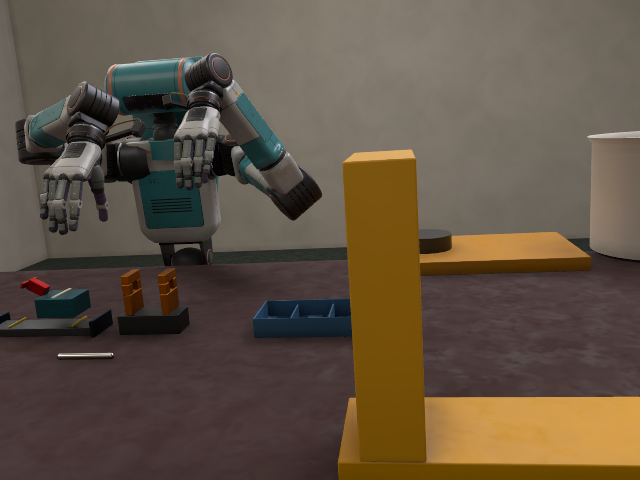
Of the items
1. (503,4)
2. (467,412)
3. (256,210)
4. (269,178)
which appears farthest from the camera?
(256,210)

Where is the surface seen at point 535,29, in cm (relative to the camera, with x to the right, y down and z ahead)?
(185.3, -181.0, 515.6)

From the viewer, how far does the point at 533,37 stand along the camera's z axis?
16.965 feet

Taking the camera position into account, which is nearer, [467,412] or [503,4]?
[467,412]

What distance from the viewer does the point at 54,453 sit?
660 millimetres

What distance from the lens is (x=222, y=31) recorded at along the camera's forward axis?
549.4cm

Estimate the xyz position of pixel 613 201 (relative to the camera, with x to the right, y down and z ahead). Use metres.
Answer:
(0.633, -0.083, 1.294)

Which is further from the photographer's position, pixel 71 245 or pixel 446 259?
pixel 71 245

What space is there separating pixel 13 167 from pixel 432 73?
13.124ft

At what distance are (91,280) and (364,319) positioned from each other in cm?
110.7

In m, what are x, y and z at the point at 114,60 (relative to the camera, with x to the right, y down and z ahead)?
(-1.945, -1.699, 5.674)

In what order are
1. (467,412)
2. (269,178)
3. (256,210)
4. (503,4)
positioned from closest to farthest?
(467,412) < (269,178) < (503,4) < (256,210)

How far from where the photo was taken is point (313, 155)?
5.614 meters

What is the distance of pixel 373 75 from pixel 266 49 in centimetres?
100.7

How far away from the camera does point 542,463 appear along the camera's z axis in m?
0.521

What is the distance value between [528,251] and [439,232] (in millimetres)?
206

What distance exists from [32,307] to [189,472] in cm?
79.9

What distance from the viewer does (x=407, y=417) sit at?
0.527 meters

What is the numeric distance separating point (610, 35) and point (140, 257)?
4720mm

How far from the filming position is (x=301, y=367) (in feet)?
2.784

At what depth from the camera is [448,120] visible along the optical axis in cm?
539.7

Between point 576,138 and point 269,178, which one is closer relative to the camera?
point 269,178

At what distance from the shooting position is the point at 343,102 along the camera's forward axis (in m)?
5.483
